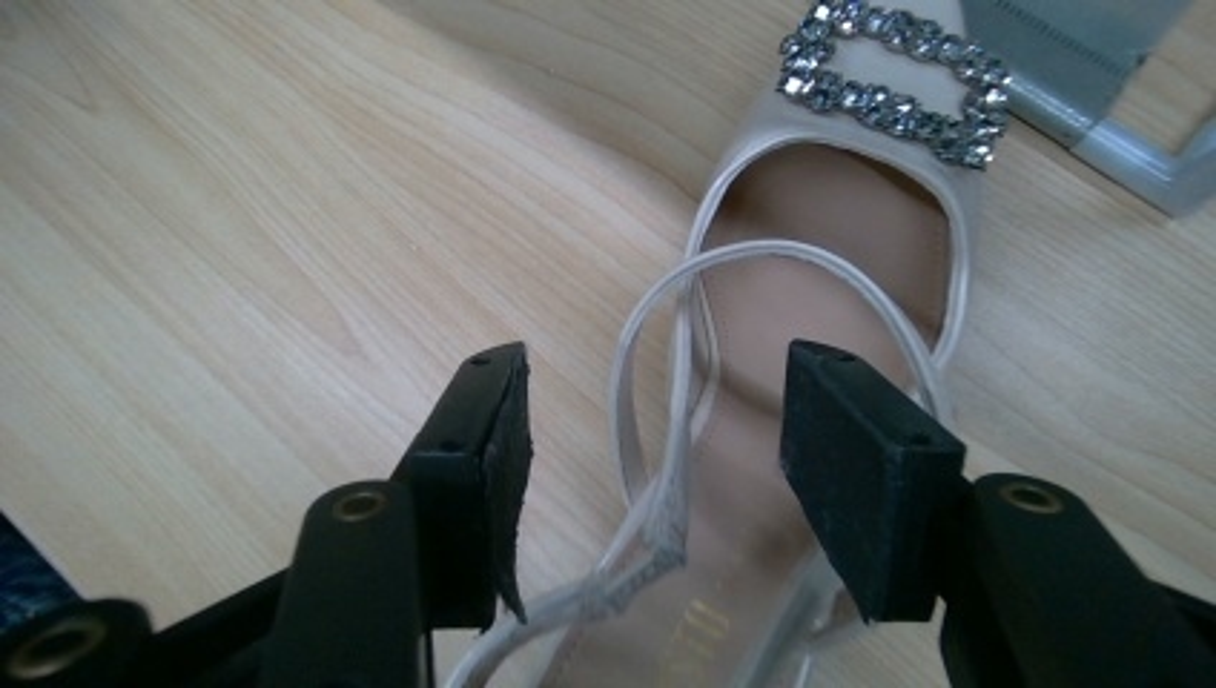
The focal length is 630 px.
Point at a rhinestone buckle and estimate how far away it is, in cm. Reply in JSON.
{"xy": [959, 136], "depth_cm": 14.8}
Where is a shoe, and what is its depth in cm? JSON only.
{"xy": [830, 247], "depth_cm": 18.7}
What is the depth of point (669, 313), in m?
0.194
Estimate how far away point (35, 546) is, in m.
0.210
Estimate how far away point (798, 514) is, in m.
0.182
